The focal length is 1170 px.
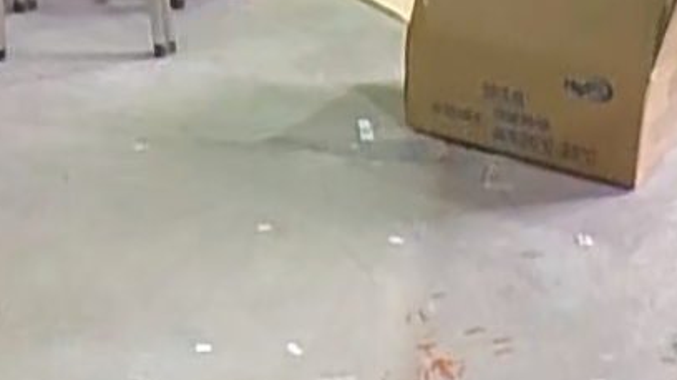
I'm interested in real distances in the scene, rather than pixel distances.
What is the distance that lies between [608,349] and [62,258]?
728mm

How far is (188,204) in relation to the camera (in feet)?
5.411

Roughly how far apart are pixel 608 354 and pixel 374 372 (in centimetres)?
26.0

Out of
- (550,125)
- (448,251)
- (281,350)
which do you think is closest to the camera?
(281,350)

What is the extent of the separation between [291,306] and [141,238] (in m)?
0.265

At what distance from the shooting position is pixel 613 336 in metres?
1.322

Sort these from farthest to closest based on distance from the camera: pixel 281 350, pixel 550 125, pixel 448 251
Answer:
pixel 550 125
pixel 448 251
pixel 281 350

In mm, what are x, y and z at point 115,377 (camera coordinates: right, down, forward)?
(-245, 206, 1319)

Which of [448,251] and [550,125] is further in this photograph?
[550,125]

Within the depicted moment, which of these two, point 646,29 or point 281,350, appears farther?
point 646,29

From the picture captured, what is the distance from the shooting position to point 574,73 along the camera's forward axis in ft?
5.298

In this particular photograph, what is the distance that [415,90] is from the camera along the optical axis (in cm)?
175.0

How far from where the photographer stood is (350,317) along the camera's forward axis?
1.396 meters

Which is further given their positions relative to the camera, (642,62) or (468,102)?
(468,102)

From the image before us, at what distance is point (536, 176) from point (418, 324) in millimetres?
391

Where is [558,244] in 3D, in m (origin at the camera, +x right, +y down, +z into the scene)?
(0.287, 0.071, 1.511)

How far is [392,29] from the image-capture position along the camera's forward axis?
204.9 centimetres

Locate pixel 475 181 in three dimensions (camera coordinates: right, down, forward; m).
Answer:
(0.195, -0.012, 1.647)

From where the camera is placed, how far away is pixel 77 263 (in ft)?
5.123

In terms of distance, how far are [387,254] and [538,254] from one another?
0.195 metres

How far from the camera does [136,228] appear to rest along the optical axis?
5.266ft

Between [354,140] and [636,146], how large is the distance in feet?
1.368

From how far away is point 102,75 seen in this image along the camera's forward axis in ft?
6.605
